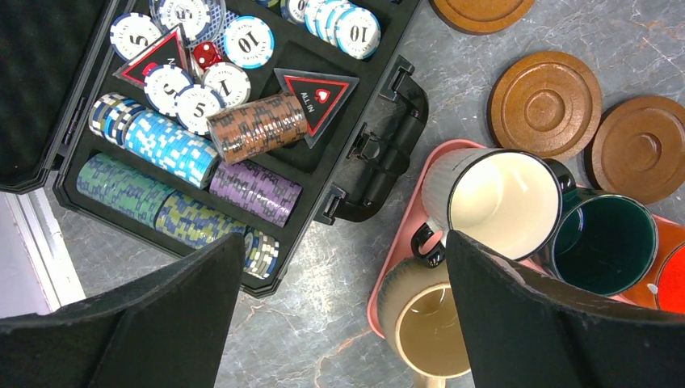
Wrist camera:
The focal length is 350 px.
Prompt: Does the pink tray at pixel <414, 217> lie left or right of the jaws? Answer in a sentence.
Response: I'm going with right.

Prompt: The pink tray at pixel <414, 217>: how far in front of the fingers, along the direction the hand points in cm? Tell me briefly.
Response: About 12.6 centimetres, forward only.

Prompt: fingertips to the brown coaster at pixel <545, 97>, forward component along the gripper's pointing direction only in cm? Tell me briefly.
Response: Looks like 20.8 centimetres.

